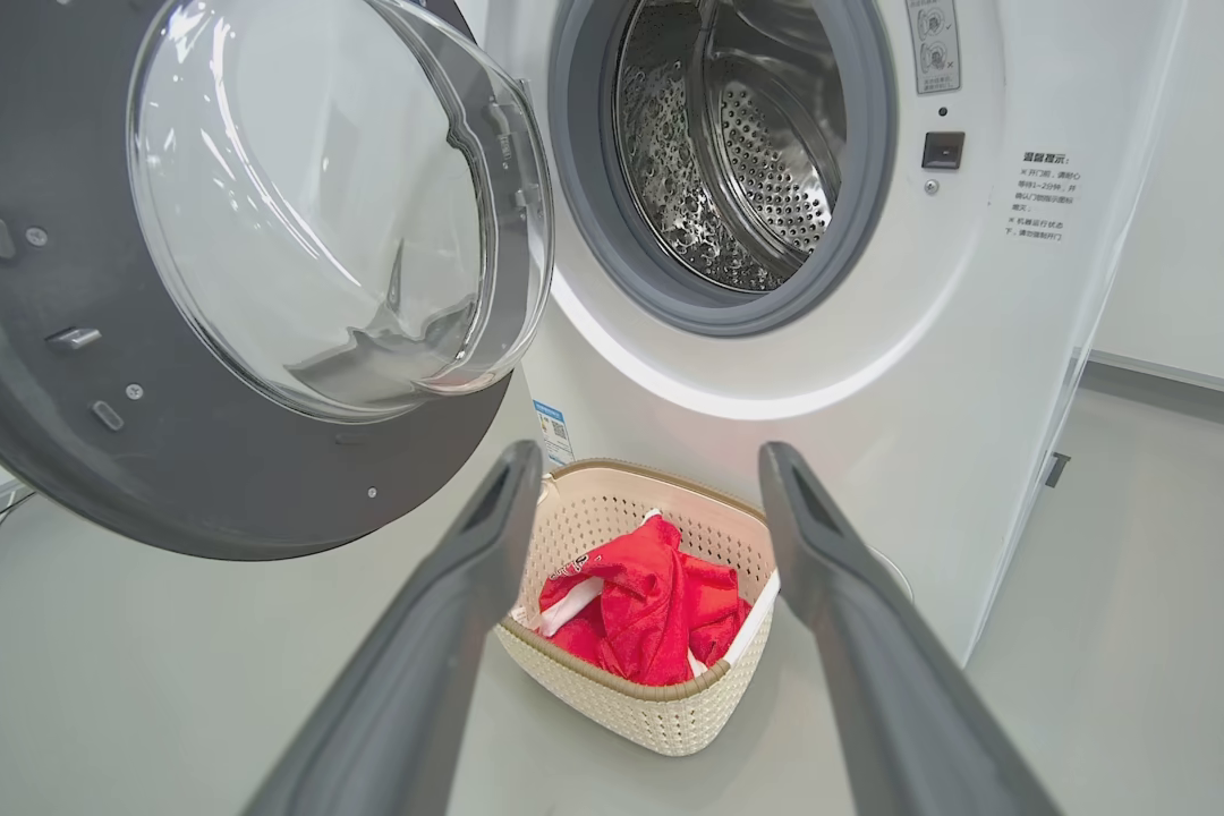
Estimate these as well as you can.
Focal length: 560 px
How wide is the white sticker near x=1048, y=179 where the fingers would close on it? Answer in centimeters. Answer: Something like 3.0 centimeters.
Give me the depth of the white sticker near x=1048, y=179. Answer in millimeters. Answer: It's 282 millimeters away.
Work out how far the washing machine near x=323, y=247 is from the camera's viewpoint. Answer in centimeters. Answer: Roughly 29.8 centimeters from the viewpoint.
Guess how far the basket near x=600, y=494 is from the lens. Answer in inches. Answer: Around 24.4 inches.
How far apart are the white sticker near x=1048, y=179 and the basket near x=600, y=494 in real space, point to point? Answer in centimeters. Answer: I'd say 46.1 centimeters.
